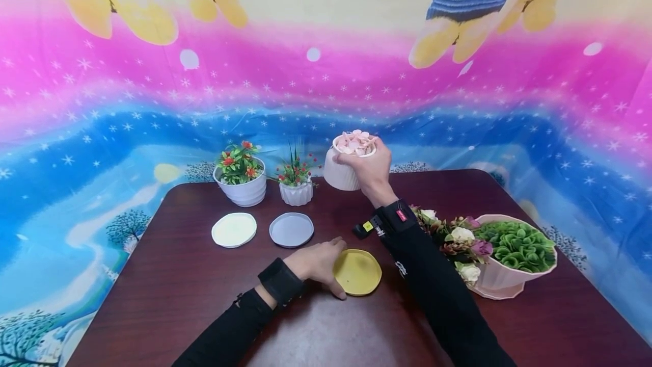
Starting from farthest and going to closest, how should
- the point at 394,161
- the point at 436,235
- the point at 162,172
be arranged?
the point at 394,161 → the point at 162,172 → the point at 436,235

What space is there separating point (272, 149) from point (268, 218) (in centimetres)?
21.8

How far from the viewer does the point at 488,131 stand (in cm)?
66.3

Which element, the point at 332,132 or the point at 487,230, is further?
the point at 332,132

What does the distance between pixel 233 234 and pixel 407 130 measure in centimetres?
55.7

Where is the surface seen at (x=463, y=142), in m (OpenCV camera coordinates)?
(0.409, -0.131, 0.693)

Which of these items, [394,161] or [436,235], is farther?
[394,161]

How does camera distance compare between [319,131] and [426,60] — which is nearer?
[426,60]

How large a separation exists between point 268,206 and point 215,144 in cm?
22.4

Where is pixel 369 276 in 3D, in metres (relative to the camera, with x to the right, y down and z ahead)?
(0.099, 0.217, 0.502)

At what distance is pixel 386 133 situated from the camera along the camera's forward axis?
673 mm

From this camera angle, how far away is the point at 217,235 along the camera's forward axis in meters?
0.567

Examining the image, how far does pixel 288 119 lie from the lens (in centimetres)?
62.8

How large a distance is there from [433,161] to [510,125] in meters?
0.219

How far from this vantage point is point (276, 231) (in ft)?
1.903

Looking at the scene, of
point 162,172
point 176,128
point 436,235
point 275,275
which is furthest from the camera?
point 162,172

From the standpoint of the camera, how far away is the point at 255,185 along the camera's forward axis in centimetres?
59.8

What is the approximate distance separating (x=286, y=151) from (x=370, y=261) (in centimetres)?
39.8

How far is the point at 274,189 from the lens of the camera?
2.278 ft

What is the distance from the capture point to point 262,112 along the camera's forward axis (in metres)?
0.607

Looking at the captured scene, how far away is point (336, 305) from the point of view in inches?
18.39

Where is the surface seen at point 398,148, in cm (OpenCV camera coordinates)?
(23.1, -11.9, 72.1)

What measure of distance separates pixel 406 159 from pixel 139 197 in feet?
2.419
